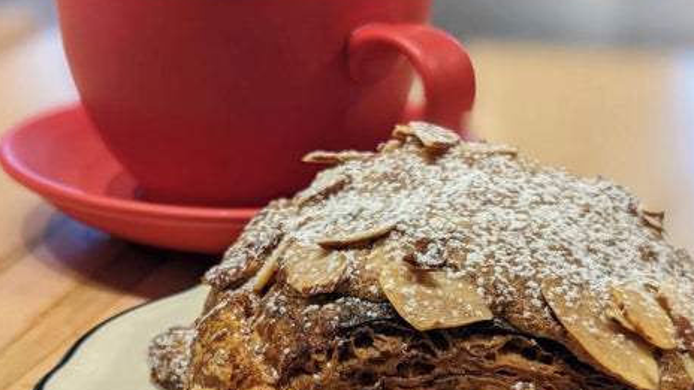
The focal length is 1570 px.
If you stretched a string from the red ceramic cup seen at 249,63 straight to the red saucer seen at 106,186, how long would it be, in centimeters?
about 6.5 centimeters

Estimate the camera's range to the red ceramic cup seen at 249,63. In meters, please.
about 0.399 meters

